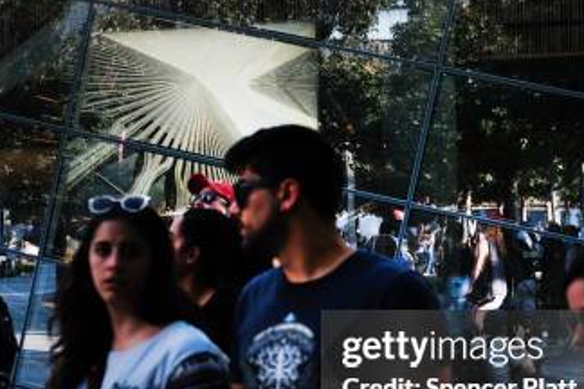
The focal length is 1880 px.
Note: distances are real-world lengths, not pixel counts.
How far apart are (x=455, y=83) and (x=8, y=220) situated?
3527mm

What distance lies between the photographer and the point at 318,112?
13112 millimetres

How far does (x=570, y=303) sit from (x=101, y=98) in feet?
34.3

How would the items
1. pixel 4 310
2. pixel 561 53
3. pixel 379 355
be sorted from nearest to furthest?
pixel 379 355 < pixel 4 310 < pixel 561 53

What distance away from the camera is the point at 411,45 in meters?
13.1

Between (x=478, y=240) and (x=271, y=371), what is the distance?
8852 millimetres

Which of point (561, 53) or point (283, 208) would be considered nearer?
point (283, 208)

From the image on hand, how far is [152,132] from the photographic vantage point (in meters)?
13.5

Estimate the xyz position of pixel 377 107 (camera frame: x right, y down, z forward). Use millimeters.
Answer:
(594, -607, 13136)

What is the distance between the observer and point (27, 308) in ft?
45.4

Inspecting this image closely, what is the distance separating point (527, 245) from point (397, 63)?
61.9 inches

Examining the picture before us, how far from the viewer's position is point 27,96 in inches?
551

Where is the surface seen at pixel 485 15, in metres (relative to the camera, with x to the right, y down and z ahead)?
(1.31, -1.22, 12.89)

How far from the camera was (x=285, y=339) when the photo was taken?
4.05 m

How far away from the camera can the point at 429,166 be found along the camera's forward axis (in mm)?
13014

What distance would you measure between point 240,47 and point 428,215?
1.81 m

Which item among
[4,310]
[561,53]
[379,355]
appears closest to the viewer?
[379,355]

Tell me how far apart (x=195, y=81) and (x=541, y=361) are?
11.1ft

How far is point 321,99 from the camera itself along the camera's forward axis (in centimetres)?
1317

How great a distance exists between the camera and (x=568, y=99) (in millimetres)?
12738

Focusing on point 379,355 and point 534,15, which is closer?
point 379,355

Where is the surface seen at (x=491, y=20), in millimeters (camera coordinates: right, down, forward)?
(1351, -1180, 12882)
